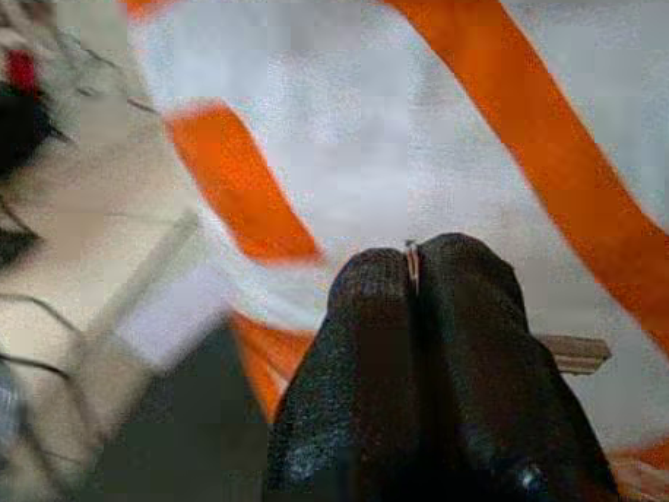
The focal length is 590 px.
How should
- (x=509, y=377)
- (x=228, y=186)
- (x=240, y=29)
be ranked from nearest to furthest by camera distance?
1. (x=509, y=377)
2. (x=240, y=29)
3. (x=228, y=186)

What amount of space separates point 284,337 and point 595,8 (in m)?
0.160

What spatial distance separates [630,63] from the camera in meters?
0.103

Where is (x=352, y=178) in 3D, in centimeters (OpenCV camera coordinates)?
(0.5, -1.9, 15.2)

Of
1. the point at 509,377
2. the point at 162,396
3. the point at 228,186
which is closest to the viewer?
the point at 509,377

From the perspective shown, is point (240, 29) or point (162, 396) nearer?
point (240, 29)

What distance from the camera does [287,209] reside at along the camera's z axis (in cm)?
17.4

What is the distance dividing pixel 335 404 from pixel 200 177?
0.472 feet

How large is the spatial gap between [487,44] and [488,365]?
74 millimetres

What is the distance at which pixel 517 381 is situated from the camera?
6.3cm

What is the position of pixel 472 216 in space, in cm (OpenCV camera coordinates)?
(3.3, -0.8, 14.1)

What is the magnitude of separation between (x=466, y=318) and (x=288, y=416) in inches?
0.94

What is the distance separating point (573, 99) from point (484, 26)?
0.074 feet

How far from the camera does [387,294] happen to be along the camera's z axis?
0.259 feet

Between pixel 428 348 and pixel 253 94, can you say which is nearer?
pixel 428 348

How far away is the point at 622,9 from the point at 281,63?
7.8 centimetres

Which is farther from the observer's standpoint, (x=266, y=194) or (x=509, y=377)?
(x=266, y=194)

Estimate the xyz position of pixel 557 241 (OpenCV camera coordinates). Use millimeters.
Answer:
(52, -2, 135)

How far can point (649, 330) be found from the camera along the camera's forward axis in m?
0.144

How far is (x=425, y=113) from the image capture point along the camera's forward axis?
0.426 feet

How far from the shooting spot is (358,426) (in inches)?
2.34

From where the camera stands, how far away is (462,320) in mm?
71

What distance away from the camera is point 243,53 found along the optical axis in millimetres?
147
